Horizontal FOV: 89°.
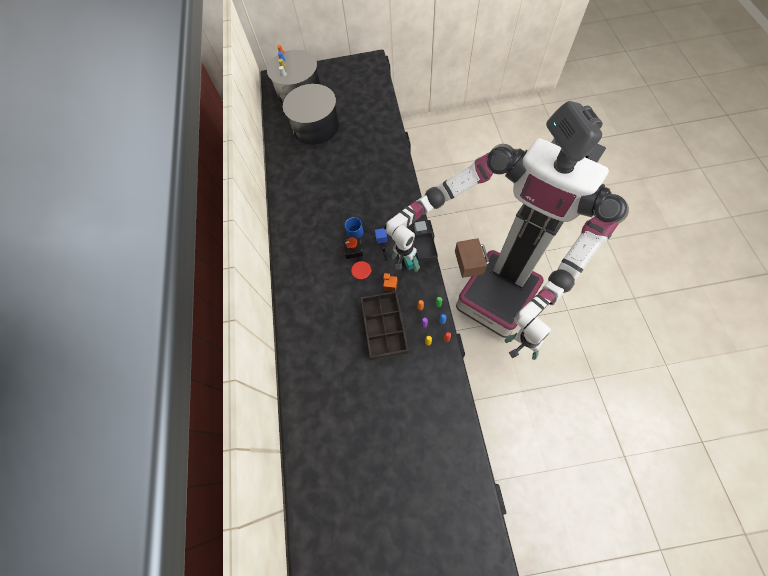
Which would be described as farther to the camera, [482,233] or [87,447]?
[482,233]

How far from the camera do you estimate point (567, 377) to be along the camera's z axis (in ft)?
7.90

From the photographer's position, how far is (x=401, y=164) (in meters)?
2.04

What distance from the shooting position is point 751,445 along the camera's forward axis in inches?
86.44

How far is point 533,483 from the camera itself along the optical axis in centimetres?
219.0

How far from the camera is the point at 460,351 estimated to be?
1631 mm

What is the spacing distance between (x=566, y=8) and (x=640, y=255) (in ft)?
5.92

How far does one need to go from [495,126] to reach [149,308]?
342.7cm

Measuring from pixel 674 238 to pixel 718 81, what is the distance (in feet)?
5.54

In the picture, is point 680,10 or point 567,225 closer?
point 567,225

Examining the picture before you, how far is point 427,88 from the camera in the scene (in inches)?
124.04

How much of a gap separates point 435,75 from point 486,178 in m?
2.01

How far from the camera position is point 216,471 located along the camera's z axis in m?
1.85

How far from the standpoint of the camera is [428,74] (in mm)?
3037

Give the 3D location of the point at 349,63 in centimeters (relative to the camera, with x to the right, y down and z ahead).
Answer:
(-21.0, -136.5, 238.0)

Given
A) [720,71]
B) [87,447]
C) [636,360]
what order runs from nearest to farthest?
1. [87,447]
2. [636,360]
3. [720,71]

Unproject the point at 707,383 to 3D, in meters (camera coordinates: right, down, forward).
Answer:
(1.935, 0.571, 2.341)

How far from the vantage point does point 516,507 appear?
2.15m

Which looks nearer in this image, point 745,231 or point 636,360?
point 636,360

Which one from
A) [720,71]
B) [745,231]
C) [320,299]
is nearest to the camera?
[320,299]

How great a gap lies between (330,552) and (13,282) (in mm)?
1409

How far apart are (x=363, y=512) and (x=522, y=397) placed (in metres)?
1.34

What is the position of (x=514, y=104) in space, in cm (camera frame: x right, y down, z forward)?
(111.2, -156.4, 333.6)
